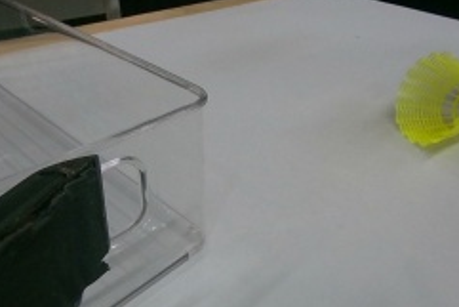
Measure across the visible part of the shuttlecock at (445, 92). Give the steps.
Physical size ≈ 5.9 cm
Opposite edges: (436, 55), (456, 136)
Apparent size = √((456 − 436)² + (136 − 55)²) = 83 px
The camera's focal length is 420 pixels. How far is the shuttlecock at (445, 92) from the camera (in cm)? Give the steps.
Depth = focal length × physical size / apparent size = 420 × 5.9 / 83 = 29.9 cm
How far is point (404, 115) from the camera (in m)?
0.29
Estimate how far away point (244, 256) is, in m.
0.20
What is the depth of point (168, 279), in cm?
18.3
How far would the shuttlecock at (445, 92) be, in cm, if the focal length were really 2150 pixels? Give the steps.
Depth = focal length × physical size / apparent size = 2150 × 5.9 / 83 = 152.8 cm
